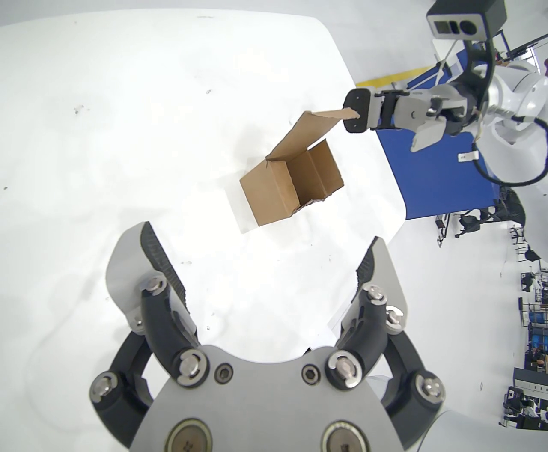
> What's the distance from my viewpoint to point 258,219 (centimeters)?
32.4
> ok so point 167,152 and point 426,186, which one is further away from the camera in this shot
point 426,186
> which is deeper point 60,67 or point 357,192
point 357,192
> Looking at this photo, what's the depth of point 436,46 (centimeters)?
136.5
